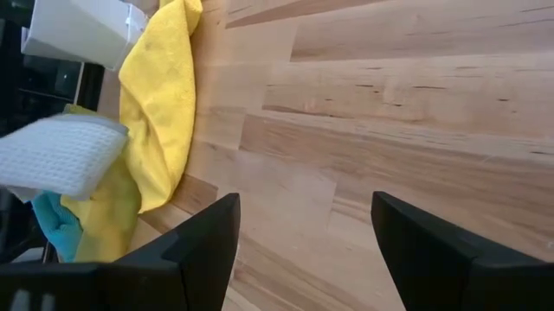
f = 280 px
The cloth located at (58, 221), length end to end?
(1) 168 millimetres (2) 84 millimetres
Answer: (2)
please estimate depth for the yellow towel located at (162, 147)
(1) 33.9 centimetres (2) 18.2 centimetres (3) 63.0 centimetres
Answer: (1)
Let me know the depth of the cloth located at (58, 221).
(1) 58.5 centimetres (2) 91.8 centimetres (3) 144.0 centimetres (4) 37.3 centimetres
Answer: (4)
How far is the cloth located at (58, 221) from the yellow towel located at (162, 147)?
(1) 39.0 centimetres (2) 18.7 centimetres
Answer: (2)
